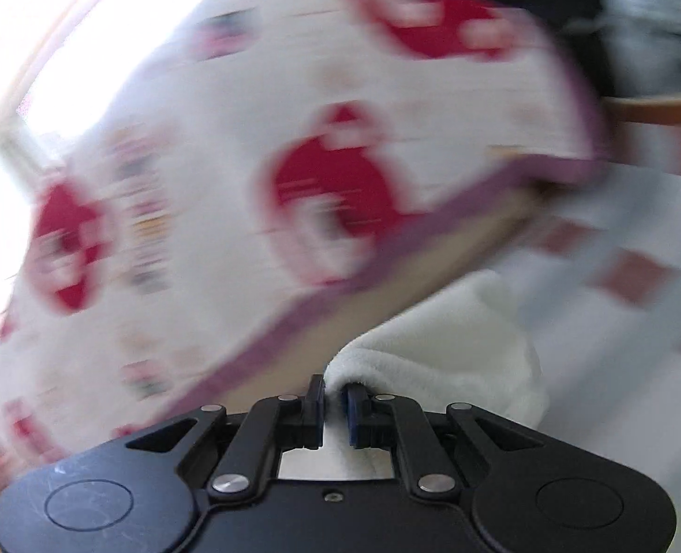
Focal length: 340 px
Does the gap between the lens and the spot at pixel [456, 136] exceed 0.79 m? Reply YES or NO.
NO.
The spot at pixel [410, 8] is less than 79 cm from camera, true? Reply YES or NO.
YES.
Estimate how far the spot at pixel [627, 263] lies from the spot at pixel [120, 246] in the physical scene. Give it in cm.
62.7 cm or so.
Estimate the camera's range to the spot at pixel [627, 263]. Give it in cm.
Roughly 26.4 cm.
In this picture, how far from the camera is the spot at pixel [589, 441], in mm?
Around 186 mm.
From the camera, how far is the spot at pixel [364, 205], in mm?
436 mm.
